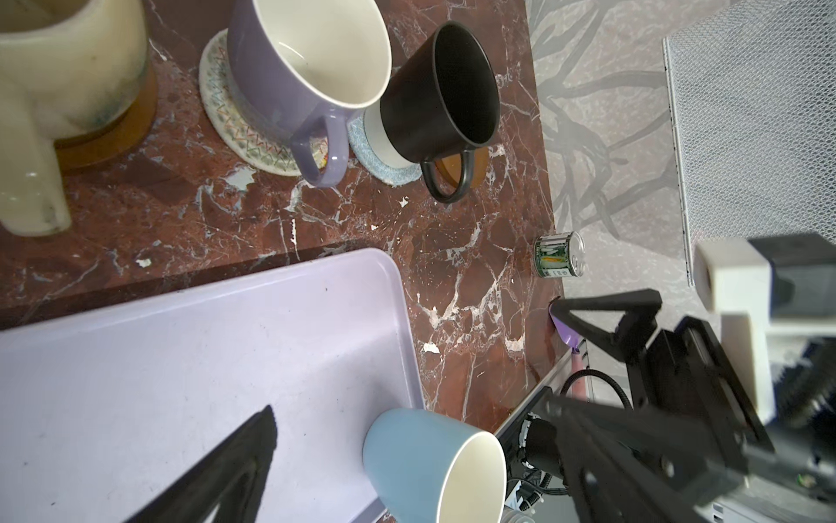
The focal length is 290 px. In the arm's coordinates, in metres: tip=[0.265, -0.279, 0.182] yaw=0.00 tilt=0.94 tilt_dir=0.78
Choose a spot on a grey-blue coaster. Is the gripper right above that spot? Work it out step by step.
Grey-blue coaster: at (366, 149)
Where the gripper would land: (256, 358)
Error right in the image ≈ 0.084 m
Error up in the image ≈ 0.176 m
Image right, in the arm's axes = (cos(yaw), sin(yaw)) = (cos(0.00), sin(0.00)) = (1.000, 0.000)
Image up, in the arm's axes = (-sin(yaw), cos(yaw)) = (0.000, 1.000)
Move = error right × image right + error up × image up = 0.084 × (1.000, 0.000) + 0.176 × (0.000, 1.000) = (0.084, 0.176) m
New position = tip + move = (0.265, -0.279) + (0.084, 0.176) = (0.349, -0.103) m
Distance to move = √(0.084² + 0.176²) = 0.195 m
Lined up (within 0.02 m)? 0.195 ≥ 0.02, so no
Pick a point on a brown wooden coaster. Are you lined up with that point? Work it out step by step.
Brown wooden coaster: at (130, 123)
Where the gripper would land: (256, 358)
Error right in the image ≈ -0.078 m
Error up in the image ≈ 0.133 m
Image right, in the arm's axes = (cos(yaw), sin(yaw)) = (cos(0.00), sin(0.00)) = (1.000, 0.000)
Image up, in the arm's axes = (-sin(yaw), cos(yaw)) = (0.000, 1.000)
Move = error right × image right + error up × image up = -0.078 × (1.000, 0.000) + 0.133 × (0.000, 1.000) = (-0.078, 0.133) m
New position = tip + move = (0.265, -0.279) + (-0.078, 0.133) = (0.187, -0.146) m
Distance to move = √((-0.078)² + 0.133²) = 0.154 m
Lined up (within 0.02 m)? 0.154 ≥ 0.02, so no
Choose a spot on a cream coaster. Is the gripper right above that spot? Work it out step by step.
Cream coaster: at (217, 105)
Where the gripper would land: (256, 358)
Error right in the image ≈ -0.038 m
Error up in the image ≈ 0.163 m
Image right, in the arm's axes = (cos(yaw), sin(yaw)) = (cos(0.00), sin(0.00)) = (1.000, 0.000)
Image up, in the arm's axes = (-sin(yaw), cos(yaw)) = (0.000, 1.000)
Move = error right × image right + error up × image up = -0.038 × (1.000, 0.000) + 0.163 × (0.000, 1.000) = (-0.038, 0.163) m
New position = tip + move = (0.265, -0.279) + (-0.038, 0.163) = (0.227, -0.116) m
Distance to move = √((-0.038)² + 0.163²) = 0.167 m
Lined up (within 0.02 m)? 0.167 ≥ 0.02, so no
